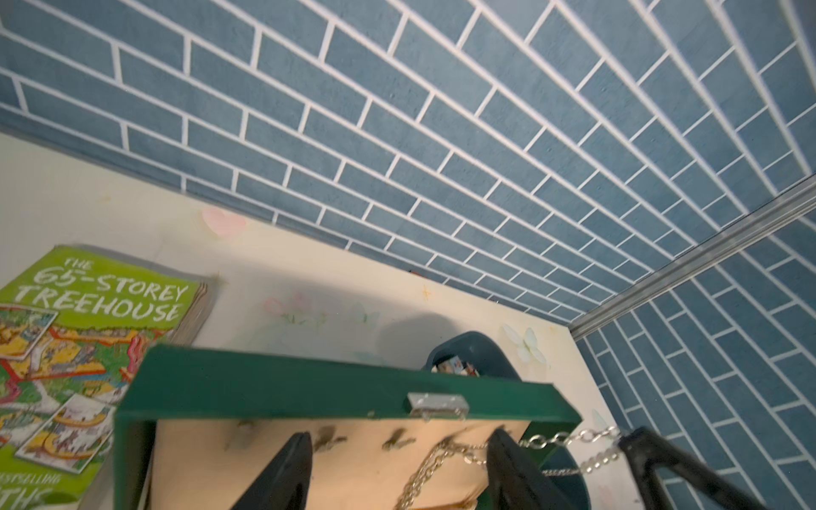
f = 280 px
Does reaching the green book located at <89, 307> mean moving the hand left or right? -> left
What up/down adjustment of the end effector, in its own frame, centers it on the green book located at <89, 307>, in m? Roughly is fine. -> down by 0.04
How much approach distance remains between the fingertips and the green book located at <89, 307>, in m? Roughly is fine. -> 0.14
